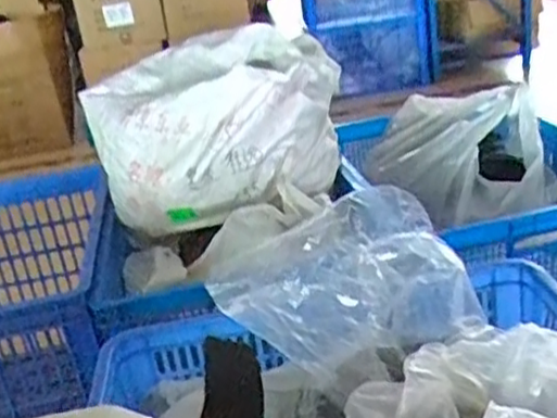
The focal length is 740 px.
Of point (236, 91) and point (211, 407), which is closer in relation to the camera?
point (211, 407)

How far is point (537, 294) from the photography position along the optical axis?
3.145 ft

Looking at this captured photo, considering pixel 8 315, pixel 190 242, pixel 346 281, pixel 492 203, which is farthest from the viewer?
pixel 492 203

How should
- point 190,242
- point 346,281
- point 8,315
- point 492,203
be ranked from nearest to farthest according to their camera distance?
point 346,281 < point 8,315 < point 190,242 < point 492,203

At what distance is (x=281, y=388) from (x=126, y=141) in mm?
674

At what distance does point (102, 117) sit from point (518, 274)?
0.866 metres

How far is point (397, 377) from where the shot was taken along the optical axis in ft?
2.839

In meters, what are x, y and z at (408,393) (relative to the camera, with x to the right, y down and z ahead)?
(0.138, 0.196, 0.778)

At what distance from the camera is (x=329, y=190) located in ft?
5.233

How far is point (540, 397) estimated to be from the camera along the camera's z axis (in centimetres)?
73.7

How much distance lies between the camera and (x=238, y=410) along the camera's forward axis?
37.76 inches

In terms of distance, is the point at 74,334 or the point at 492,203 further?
the point at 492,203

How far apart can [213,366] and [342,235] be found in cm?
23.9

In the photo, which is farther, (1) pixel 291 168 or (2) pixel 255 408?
(1) pixel 291 168

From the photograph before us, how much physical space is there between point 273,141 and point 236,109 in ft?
0.355

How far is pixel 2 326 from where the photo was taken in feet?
4.363

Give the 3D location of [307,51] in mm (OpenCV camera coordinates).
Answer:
(60, -324, 1519)

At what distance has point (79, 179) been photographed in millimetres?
1929

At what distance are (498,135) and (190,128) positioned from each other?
815 millimetres

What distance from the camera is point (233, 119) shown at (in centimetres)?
141.5

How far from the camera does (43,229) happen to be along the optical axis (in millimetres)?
1993

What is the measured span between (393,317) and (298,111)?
627 millimetres

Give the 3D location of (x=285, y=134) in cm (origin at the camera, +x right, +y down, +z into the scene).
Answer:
(1.3, -14.9, 147.4)
